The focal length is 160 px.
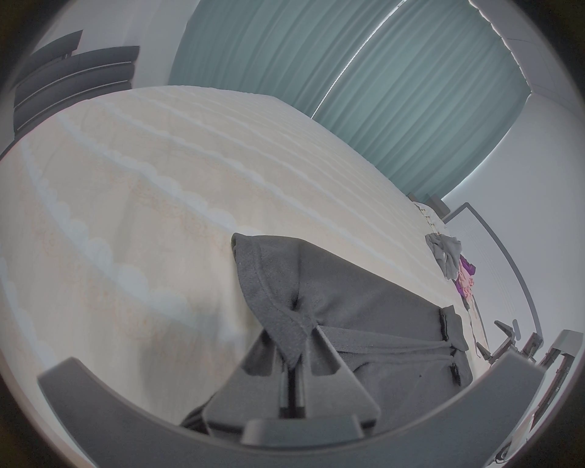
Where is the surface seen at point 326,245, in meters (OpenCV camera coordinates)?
(0.039, 0.013, 0.175)

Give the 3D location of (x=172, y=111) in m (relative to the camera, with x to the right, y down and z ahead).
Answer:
(-0.194, -0.201, 0.177)

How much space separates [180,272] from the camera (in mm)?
83

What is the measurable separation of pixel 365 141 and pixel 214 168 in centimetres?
155.4

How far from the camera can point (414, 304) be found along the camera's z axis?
0.180 meters

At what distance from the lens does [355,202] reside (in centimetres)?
30.8

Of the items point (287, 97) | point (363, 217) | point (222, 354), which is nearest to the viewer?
point (222, 354)

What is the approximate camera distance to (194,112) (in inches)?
8.07

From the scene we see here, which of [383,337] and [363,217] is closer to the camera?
[383,337]

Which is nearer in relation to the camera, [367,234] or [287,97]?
[367,234]

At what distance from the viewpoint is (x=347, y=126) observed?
3.931 feet

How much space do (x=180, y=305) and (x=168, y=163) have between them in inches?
5.17

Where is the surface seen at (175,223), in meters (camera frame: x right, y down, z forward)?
(-0.083, -0.008, 0.098)

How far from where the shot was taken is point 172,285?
0.251ft

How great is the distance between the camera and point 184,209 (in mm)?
108

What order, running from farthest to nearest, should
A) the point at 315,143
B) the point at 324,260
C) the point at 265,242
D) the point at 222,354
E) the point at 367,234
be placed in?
the point at 315,143 > the point at 367,234 > the point at 324,260 > the point at 265,242 > the point at 222,354

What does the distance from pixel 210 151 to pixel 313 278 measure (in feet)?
0.594

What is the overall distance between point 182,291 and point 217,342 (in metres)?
0.035

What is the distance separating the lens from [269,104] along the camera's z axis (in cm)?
58.3

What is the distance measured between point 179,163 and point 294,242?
13.8 centimetres

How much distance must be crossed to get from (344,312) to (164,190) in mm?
180

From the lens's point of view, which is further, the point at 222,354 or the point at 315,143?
the point at 315,143

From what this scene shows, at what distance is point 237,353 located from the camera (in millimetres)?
74
